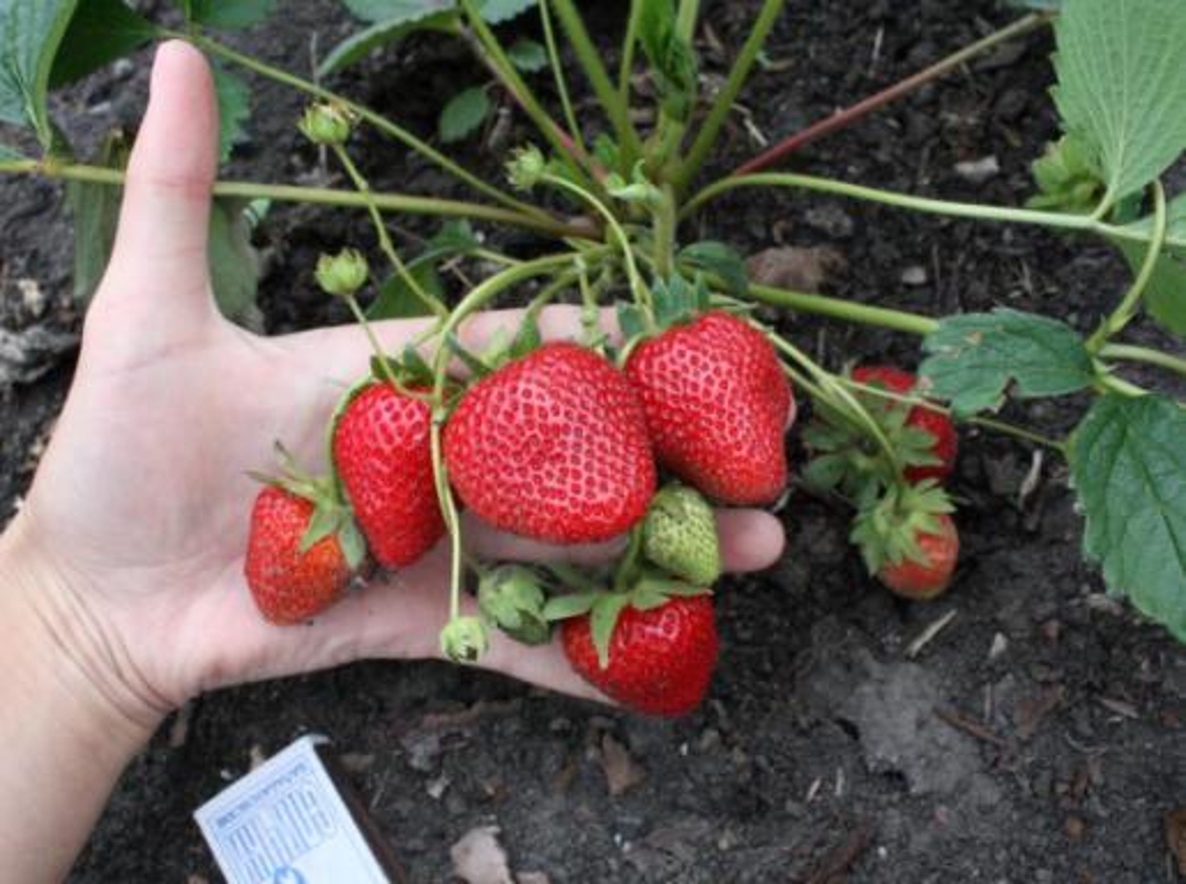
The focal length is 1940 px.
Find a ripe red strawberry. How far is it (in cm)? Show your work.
Pixel: (553, 447)
Edges: (452, 415), (652, 482)
Size in pixels = sqrt((652 - 452)^2 + (482 - 415)^2) = 211 px
Actual size ≈ 4.5 cm
Distance from the camera = focal length * actual size / size in pixels = 1940 * 4.5 / 211 = 41.4 cm
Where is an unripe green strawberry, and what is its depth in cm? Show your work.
Pixel: (682, 535)
Edges: (664, 489), (705, 585)
Size in pixels = sqrt((705 - 664)^2 + (585 - 489)^2) = 104 px
Actual size ≈ 2.3 cm
Distance from the camera = focal length * actual size / size in pixels = 1940 * 2.3 / 104 = 42.9 cm
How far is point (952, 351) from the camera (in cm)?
42.9
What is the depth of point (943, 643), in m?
0.518
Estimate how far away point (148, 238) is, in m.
0.461
